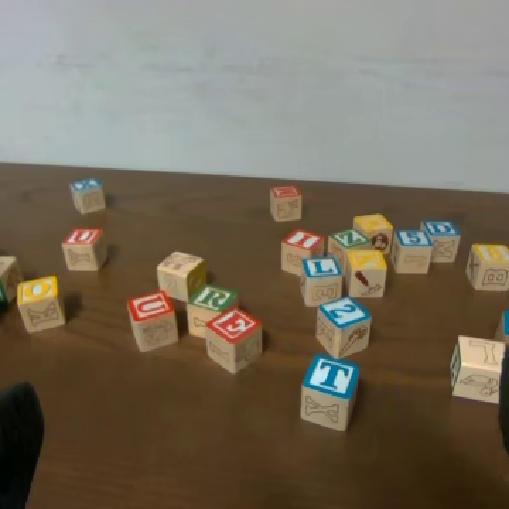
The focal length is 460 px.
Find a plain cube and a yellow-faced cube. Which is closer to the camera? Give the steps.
Plain cube: pixel (477, 355), depth ~ 29.7 cm
Yellow-faced cube: pixel (489, 262), depth ~ 39.5 cm
Comparison: 29.7 < 39.5
Closer: plain cube
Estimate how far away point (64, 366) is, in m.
0.335
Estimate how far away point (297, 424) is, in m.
0.290
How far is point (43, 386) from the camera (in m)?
0.318
